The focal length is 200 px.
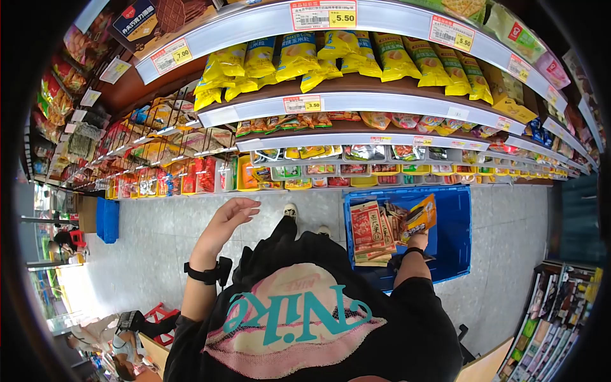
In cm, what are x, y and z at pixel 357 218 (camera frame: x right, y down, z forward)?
(18.6, 9.1, 82.0)

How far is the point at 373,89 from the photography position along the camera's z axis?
32.2 centimetres

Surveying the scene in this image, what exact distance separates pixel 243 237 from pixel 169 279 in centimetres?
111.1

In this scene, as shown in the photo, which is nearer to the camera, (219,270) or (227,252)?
(219,270)

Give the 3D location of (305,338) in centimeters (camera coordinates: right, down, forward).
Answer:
(-1.2, 18.6, 20.9)

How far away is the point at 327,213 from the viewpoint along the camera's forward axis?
4.669 feet

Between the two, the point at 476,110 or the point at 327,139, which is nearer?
the point at 476,110

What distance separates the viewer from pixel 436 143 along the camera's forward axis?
51.2 centimetres

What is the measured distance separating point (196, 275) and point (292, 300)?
8.62 inches

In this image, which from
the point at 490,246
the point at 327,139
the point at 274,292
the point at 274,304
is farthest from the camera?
the point at 490,246

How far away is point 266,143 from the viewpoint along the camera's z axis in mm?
547

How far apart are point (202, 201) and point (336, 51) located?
1.62 m

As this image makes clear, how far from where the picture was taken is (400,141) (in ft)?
1.73

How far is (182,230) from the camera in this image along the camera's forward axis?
4.956ft

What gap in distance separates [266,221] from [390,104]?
1.29m

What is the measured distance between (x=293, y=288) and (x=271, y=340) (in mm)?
105

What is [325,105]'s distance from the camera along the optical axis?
345 mm

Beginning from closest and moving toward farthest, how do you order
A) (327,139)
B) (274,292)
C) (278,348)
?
(278,348), (274,292), (327,139)

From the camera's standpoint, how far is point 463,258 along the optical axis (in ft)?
2.23

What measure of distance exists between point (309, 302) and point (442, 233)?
0.91m

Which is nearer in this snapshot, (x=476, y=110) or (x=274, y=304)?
(x=274, y=304)

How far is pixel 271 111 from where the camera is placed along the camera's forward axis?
1.157 ft

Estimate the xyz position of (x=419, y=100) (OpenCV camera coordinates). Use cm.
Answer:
(21.6, -20.0, 32.2)
